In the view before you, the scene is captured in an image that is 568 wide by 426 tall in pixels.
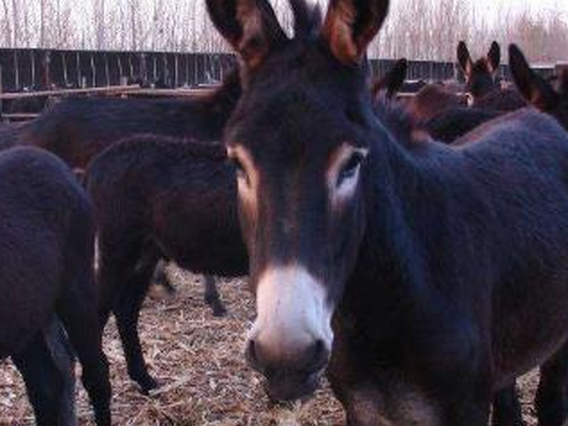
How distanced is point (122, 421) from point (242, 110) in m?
3.74

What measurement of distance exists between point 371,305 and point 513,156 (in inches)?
54.3

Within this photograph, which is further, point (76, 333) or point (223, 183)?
point (223, 183)

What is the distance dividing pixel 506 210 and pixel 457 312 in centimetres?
65

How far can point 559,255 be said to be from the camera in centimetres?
317

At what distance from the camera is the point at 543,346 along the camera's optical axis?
3.23 metres

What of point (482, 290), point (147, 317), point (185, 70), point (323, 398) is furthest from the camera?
point (185, 70)

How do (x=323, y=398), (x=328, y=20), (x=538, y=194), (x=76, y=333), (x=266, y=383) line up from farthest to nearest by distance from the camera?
(x=323, y=398) → (x=76, y=333) → (x=538, y=194) → (x=328, y=20) → (x=266, y=383)

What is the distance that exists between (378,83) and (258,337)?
1.75 meters

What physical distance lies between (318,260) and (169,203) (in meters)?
4.09

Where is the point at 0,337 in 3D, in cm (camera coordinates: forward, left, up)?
(367, 124, -54)

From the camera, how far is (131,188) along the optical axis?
5899 mm

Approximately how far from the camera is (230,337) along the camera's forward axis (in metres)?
7.14

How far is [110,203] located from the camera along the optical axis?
587 cm

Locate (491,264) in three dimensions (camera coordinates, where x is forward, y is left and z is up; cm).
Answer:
(267, -62, -16)

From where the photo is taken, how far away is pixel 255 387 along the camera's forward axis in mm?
5874

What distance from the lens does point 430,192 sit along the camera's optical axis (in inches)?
98.3

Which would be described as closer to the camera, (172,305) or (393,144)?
(393,144)

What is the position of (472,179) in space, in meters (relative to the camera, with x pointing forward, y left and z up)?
(2.86, -0.60, 0.10)

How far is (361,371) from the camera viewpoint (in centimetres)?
243

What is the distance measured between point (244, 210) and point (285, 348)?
50 centimetres

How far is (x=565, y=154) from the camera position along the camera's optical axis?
389 centimetres
